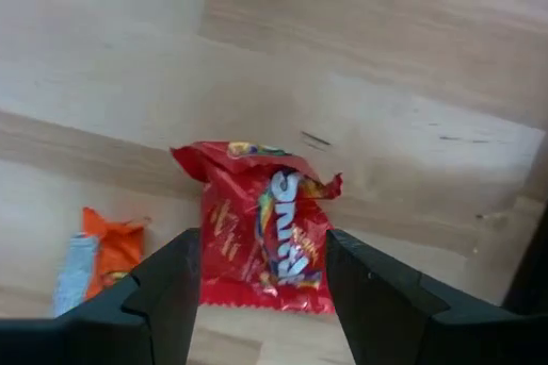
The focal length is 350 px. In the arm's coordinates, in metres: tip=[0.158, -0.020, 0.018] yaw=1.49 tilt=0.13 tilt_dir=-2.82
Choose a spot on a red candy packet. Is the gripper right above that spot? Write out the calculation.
Red candy packet: at (268, 250)
Going straight down, the gripper lands at: (272, 236)
Offset right in the picture ≈ -0.001 m
Offset up in the picture ≈ -0.005 m
Picture right, in the arm's axes = (cos(yaw), sin(yaw)) = (cos(1.49), sin(1.49)) = (0.081, 0.997)
Picture up, in the arm's axes = (-sin(yaw), cos(yaw)) = (-0.997, 0.081)
Move = offset right × picture right + offset up × picture up = -0.001 × (0.081, 0.997) + (-0.005) × (-0.997, 0.081) = (0.005, -0.001) m
Target = tip + move = (0.158, -0.020) + (0.005, -0.001) = (0.163, -0.021) m
Distance to move = √(0.005² + (-0.001)²) = 0.005 m
Lined up (within 0.02 m)? 0.005 < 0.02, so yes
